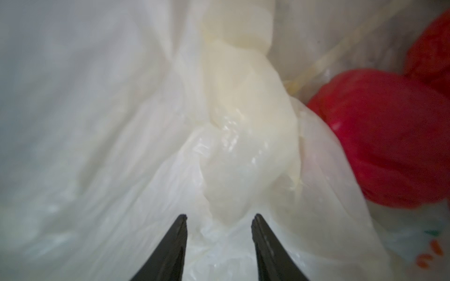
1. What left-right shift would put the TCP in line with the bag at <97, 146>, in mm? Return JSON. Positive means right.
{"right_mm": -142}
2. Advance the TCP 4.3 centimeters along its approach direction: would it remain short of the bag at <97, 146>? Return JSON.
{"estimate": true}
